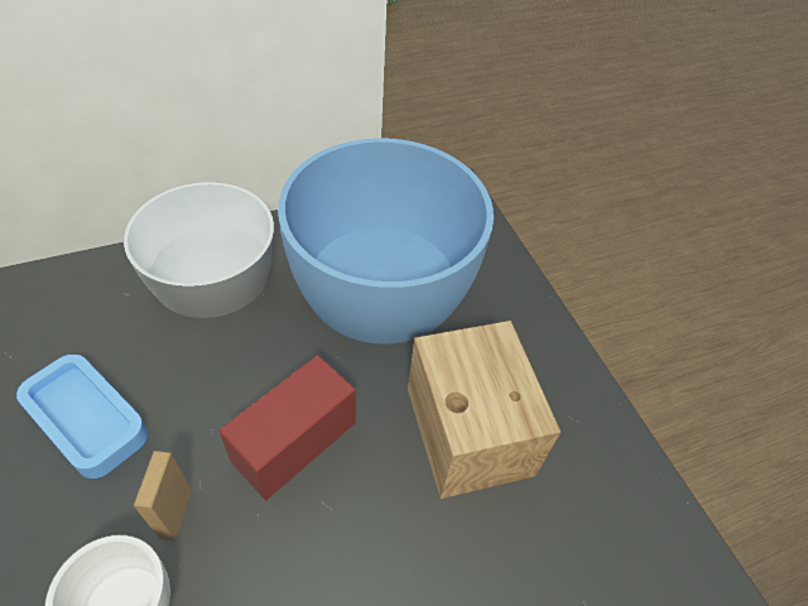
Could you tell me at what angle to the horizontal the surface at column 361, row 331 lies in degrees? 75 deg
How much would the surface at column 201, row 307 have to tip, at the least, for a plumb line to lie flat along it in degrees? 11 deg
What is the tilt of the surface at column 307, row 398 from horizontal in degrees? 0 deg
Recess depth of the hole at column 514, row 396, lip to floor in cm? 0.8 cm
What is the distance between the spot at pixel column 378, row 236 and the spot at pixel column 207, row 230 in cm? 14.7 cm
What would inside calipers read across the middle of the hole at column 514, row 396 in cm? 0.7 cm
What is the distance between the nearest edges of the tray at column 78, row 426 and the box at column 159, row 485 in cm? 4.1 cm
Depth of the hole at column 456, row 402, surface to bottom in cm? 1.9 cm
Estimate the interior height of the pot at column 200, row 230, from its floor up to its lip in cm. 4.2 cm
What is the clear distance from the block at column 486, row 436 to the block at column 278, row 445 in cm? 4.3 cm
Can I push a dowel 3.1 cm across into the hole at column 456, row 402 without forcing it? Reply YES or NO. NO
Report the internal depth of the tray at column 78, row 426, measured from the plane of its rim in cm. 0.9 cm
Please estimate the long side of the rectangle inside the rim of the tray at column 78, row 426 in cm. 7.5 cm
